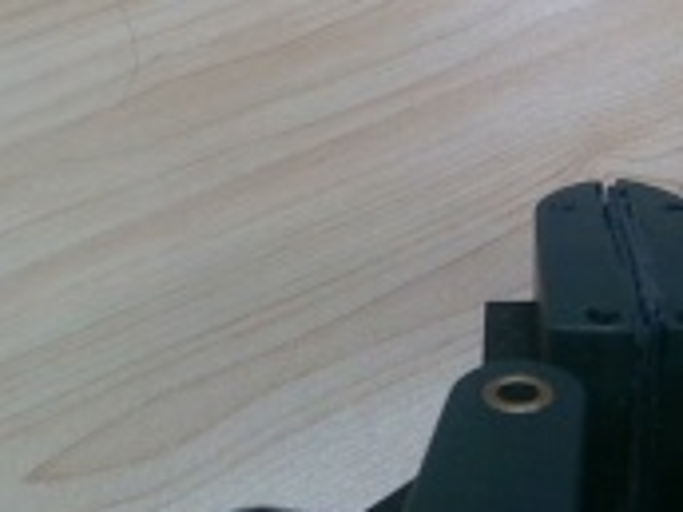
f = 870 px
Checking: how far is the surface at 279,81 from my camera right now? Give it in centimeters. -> 23.0 cm.
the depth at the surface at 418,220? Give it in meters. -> 0.206 m.
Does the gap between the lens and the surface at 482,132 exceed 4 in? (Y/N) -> Y.
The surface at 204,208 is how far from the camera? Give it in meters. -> 0.213 m.
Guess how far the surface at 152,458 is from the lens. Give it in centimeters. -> 18.6 cm.
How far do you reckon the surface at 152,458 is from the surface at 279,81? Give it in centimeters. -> 9.9 cm.
